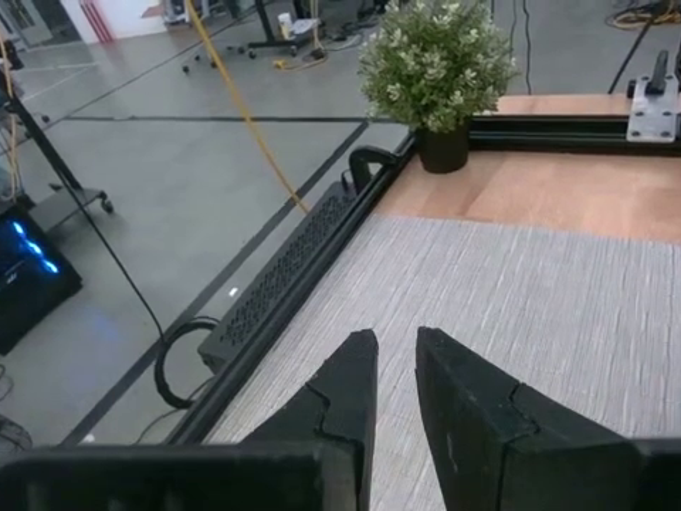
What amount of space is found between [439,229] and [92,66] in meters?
6.224

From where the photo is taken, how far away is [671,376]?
34.4 cm

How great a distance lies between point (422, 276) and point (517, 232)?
121 mm

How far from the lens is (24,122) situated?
7.526ft

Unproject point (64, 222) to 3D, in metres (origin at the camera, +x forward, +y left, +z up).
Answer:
(2.682, 1.604, 0.193)

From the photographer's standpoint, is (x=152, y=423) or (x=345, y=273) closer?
(x=345, y=273)

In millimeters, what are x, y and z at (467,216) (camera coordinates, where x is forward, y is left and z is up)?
(553, -154, 47)

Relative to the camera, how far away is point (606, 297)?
415mm

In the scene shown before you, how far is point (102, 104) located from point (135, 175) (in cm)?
207.8

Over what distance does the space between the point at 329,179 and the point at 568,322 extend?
6.972 ft

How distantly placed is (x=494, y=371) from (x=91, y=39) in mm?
7410

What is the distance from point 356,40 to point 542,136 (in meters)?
4.099

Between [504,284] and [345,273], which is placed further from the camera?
[345,273]

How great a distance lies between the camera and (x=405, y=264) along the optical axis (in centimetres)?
51.7

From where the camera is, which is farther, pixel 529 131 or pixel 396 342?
pixel 529 131

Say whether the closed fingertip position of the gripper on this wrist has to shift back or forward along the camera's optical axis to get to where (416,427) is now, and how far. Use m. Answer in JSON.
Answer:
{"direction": "forward", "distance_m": 0.256}

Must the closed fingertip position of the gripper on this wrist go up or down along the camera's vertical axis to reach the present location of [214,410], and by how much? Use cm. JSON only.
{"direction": "down", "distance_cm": 12.0}

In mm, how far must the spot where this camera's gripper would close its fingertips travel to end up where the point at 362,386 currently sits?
36

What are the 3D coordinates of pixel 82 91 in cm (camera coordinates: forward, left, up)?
(496.2, 276.5, 176.0)

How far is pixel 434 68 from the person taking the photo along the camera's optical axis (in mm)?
505

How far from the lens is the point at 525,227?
1.680 feet

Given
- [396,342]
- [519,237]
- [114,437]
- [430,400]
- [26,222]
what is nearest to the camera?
[430,400]

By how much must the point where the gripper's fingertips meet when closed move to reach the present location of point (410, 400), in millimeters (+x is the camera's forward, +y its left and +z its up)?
(276, -47, -102)

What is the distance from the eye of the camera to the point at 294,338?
1.547 ft

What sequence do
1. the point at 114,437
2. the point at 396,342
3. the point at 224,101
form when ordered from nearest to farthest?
the point at 396,342 < the point at 114,437 < the point at 224,101

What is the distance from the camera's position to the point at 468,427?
0.227 feet

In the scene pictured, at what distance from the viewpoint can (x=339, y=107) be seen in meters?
3.185
